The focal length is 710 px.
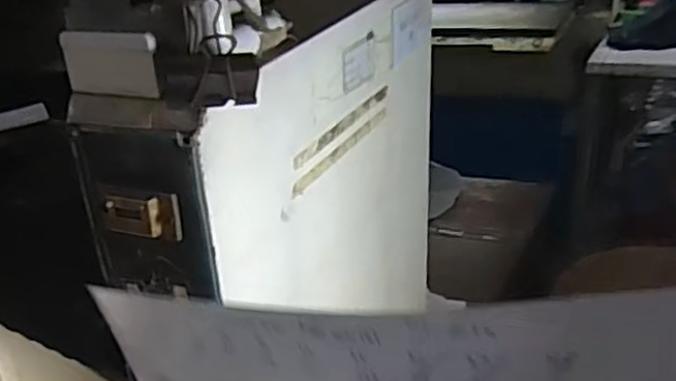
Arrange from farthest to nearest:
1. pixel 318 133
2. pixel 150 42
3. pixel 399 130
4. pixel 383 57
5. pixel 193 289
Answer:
pixel 399 130
pixel 383 57
pixel 318 133
pixel 193 289
pixel 150 42

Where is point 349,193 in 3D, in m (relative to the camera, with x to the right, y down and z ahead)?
(0.008, 0.004, 0.628)

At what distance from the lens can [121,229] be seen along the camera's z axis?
43.2 centimetres

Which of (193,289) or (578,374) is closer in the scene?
(578,374)

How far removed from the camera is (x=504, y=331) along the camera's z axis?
0.222 m

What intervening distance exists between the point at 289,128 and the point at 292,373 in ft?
0.627

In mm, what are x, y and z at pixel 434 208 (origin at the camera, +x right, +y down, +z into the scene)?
(241, 52, 1864)

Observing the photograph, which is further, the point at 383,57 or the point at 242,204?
the point at 383,57

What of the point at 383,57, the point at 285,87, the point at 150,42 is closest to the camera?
the point at 150,42

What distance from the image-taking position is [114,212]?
0.429 meters

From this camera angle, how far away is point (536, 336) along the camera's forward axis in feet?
0.718

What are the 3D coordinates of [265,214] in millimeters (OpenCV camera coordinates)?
(-51, 17, 487)

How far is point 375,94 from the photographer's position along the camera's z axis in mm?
670

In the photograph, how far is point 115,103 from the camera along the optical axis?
1.392ft

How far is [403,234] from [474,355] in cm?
56.9

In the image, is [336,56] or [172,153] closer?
[172,153]

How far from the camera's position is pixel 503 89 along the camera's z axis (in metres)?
2.681

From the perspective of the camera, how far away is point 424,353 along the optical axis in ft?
0.782

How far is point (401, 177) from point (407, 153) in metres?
0.029

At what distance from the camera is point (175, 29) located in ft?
1.285

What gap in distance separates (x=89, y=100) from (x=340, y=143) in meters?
0.226

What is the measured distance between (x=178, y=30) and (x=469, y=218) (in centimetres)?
155.4

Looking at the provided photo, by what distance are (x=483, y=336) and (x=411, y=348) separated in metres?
0.026
